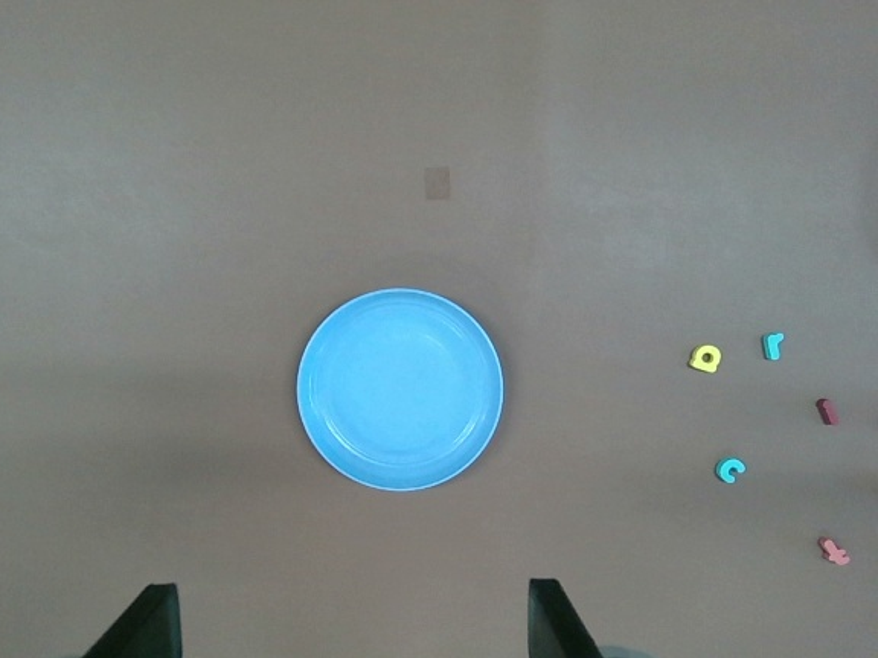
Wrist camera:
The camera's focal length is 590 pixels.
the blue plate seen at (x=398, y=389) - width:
7.7 inches
